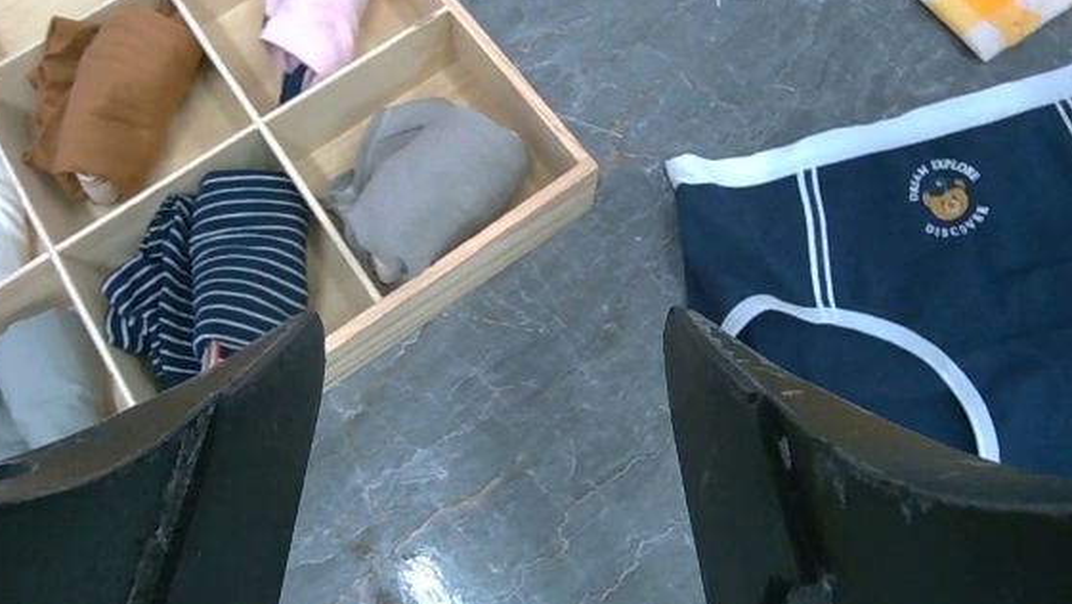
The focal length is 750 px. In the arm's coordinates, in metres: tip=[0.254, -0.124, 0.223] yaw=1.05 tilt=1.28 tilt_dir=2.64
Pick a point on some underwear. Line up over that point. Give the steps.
Underwear: at (904, 262)
Where the gripper would land: (528, 455)
Gap right in the image ≈ 0.182 m
Gap up in the image ≈ 0.086 m
Image right, in the arm's axes = (cos(yaw), sin(yaw)) = (cos(1.05), sin(1.05)) = (0.498, 0.867)
Image up, in the arm's axes = (-sin(yaw), cos(yaw)) = (-0.867, 0.498)
Move = gap right × image right + gap up × image up = 0.182 × (0.498, 0.867) + 0.086 × (-0.867, 0.498) = (0.016, 0.201) m
Target = tip + move = (0.254, -0.124) + (0.016, 0.201) = (0.270, 0.077) m
Length of the move = √(0.016² + 0.201²) = 0.202 m
Already lined up (within 0.02 m)? 0.202 ≥ 0.02, so no
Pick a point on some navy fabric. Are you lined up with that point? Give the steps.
Navy fabric: at (216, 272)
Where the gripper would land: (528, 455)
Gap right in the image ≈ -0.132 m
Gap up in the image ≈ 0.071 m
Image right, in the arm's axes = (cos(yaw), sin(yaw)) = (cos(1.05), sin(1.05)) = (0.498, 0.867)
Image up, in the arm's axes = (-sin(yaw), cos(yaw)) = (-0.867, 0.498)
Move = gap right × image right + gap up × image up = -0.132 × (0.498, 0.867) + 0.071 × (-0.867, 0.498) = (-0.127, -0.079) m
Target = tip + move = (0.254, -0.124) + (-0.127, -0.079) = (0.127, -0.203) m
Length of the move = √((-0.127)² + (-0.079)²) = 0.150 m
Lined up (within 0.02 m)? 0.150 ≥ 0.02, so no
